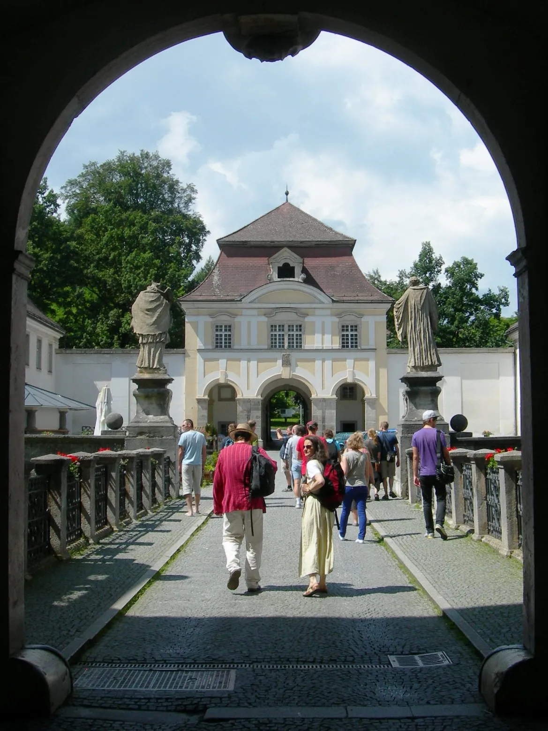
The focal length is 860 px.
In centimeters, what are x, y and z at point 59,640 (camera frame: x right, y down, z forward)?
(-164, 210, 656)

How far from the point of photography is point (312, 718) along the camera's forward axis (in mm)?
4887

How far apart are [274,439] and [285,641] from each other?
47.0 metres

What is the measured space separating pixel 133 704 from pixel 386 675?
1727mm

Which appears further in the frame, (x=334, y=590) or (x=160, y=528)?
(x=160, y=528)

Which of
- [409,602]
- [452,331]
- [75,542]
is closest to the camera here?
[409,602]

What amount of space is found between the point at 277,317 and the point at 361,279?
5.69 metres

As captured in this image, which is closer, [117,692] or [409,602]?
[117,692]

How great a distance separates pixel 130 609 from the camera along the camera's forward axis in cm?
793

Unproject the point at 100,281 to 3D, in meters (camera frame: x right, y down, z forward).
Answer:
(-10.99, -5.32, 54.19)

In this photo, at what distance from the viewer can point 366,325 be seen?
49031mm

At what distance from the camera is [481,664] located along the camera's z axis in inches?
217

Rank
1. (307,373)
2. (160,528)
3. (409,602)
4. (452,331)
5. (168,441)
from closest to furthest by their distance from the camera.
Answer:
(409,602) → (160,528) → (168,441) → (307,373) → (452,331)

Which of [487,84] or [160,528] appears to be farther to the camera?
[160,528]

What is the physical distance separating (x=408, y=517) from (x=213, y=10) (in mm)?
11246

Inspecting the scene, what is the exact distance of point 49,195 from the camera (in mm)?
47344

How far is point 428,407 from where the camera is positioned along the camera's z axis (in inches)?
743

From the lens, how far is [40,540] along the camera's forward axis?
9.80m

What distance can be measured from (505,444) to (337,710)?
15.6 meters

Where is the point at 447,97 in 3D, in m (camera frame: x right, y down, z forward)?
(1.14, -1.75, 5.61)

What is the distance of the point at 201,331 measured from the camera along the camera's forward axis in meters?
48.8

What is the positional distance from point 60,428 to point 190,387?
25.7 feet

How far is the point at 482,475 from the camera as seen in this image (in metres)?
11.8
